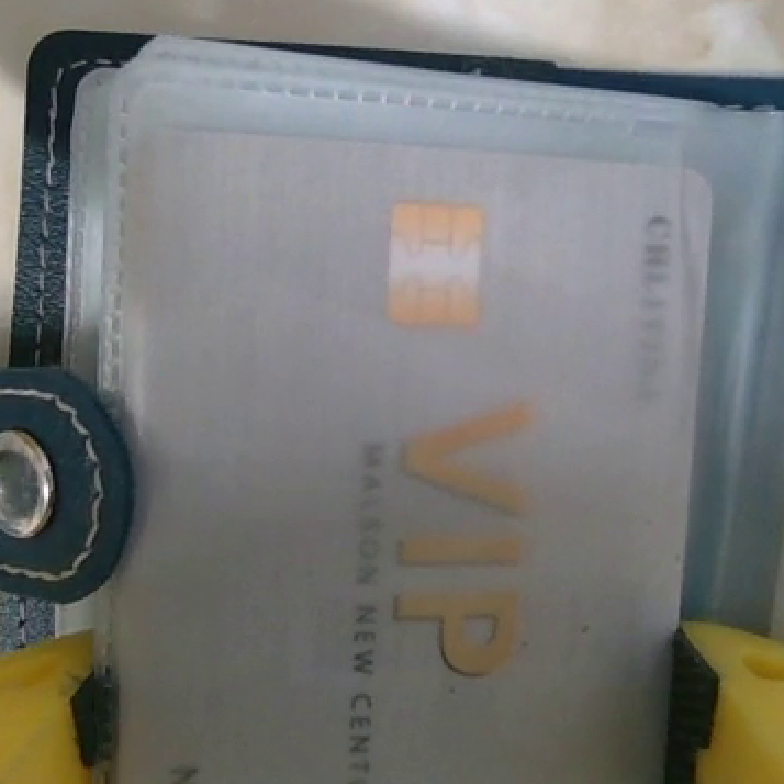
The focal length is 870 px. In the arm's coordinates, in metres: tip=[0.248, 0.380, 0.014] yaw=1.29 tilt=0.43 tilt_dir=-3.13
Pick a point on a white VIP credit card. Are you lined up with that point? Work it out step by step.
White VIP credit card: at (438, 468)
Spot straight below the gripper: (399, 671)
Offset right in the picture ≈ 0.005 m
Offset up in the picture ≈ 0.025 m
Picture right, in the arm's axes = (cos(yaw), sin(yaw)) = (cos(1.29), sin(1.29)) = (0.277, 0.961)
Picture up, in the arm's axes = (-sin(yaw), cos(yaw)) = (-0.961, 0.277)
Move = offset right × picture right + offset up × picture up = 0.005 × (0.277, 0.961) + 0.025 × (-0.961, 0.277) = (-0.023, 0.012) m
Goal = tip + move = (0.248, 0.380) + (-0.023, 0.012) = (0.225, 0.392) m
Distance to move = √((-0.023)² + 0.012²) = 0.026 m
Lined up (within 0.02 m)? 0.026 ≥ 0.02, so no
